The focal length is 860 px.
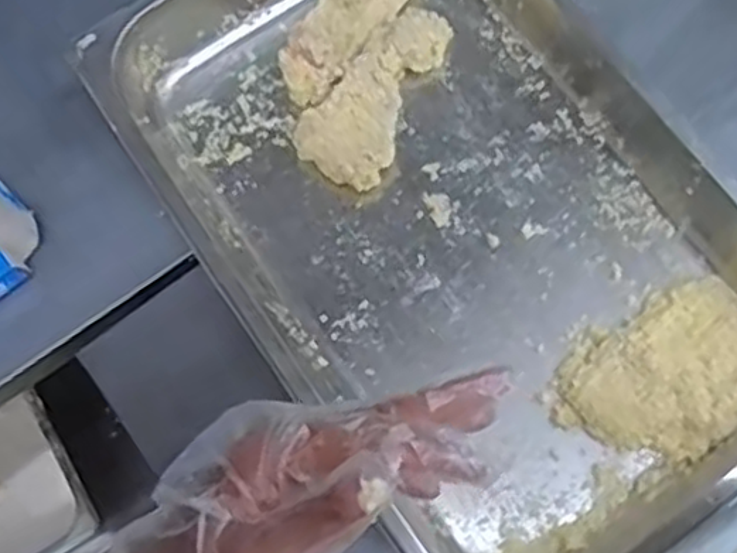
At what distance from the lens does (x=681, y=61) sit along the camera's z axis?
660 millimetres

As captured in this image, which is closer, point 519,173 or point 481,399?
point 481,399

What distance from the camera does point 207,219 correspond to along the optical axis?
0.622 metres

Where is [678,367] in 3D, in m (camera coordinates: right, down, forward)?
(0.212, 0.062, 0.573)

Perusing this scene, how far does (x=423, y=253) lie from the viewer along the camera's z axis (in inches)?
25.06

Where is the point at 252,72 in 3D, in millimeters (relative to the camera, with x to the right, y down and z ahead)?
(-92, -162, 690)

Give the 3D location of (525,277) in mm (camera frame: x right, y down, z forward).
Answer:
(116, 1, 626)

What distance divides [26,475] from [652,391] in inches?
42.16

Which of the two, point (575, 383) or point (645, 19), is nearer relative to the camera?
point (575, 383)

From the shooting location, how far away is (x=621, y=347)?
22.99 inches

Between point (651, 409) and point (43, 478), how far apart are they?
1058mm

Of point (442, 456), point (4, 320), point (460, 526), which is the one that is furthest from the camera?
point (4, 320)

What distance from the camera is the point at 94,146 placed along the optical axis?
2.251ft

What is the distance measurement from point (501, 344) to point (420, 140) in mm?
174

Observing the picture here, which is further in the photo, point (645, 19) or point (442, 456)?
point (645, 19)

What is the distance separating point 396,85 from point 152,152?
19.3cm

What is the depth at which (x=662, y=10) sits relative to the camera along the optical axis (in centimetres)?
68.0

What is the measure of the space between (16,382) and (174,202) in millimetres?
175

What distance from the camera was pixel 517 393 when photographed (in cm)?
58.9

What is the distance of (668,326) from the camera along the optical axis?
58.7cm

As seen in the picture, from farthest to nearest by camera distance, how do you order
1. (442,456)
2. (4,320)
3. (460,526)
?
(4,320), (460,526), (442,456)

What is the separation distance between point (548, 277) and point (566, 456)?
13.1 centimetres

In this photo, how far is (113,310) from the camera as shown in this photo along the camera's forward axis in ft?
2.095
